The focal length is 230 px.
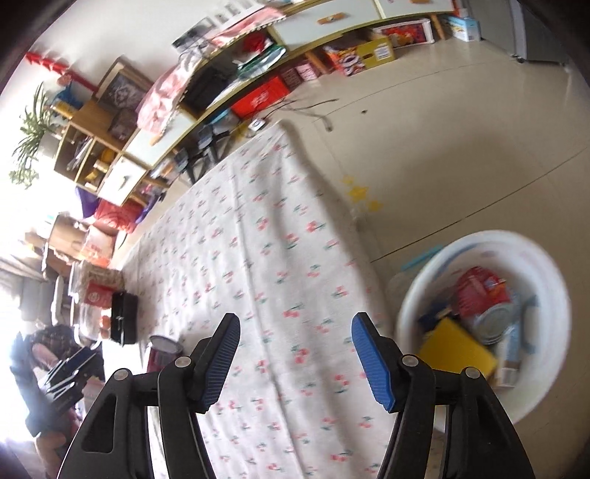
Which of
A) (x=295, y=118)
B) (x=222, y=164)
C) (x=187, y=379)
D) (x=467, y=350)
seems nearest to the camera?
(x=187, y=379)

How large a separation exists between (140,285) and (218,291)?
0.824 ft

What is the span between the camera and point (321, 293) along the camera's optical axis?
0.208 meters

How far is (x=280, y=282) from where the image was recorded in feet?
0.752

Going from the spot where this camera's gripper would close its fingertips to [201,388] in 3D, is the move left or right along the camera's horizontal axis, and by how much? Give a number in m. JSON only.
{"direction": "left", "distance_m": 0.033}

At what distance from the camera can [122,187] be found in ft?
3.290

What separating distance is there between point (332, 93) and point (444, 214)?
2.293ft

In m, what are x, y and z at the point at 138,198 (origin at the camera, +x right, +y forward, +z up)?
(-1.038, 1.197, 0.400)

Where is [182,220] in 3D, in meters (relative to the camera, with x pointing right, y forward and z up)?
(-0.201, 0.361, 0.068)

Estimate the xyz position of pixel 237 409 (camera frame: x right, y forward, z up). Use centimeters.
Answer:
(-6.6, 20.7, -16.7)

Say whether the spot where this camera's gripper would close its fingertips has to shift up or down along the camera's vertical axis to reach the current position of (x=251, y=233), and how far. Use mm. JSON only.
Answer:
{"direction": "up", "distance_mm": 67}

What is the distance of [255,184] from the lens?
0.289 meters

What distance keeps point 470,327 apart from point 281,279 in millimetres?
207

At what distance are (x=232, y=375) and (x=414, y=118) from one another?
0.799 m

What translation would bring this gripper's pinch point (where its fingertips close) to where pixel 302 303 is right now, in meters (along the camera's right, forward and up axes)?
(0.004, 0.083, -0.005)

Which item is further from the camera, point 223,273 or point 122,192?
point 122,192

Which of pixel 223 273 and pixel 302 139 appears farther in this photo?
pixel 302 139

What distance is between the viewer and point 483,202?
1.317ft

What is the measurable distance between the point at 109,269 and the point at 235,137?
0.843m

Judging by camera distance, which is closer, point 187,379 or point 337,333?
point 187,379

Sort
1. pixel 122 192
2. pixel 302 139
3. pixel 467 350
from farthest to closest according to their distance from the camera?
pixel 122 192
pixel 302 139
pixel 467 350

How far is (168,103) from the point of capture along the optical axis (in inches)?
27.73

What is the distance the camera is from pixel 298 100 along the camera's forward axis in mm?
843

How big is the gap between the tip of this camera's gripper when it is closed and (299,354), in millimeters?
84

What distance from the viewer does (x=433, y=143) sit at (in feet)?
1.644

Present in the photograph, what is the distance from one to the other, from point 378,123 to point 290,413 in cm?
77.6

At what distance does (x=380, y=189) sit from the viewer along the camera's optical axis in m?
0.547
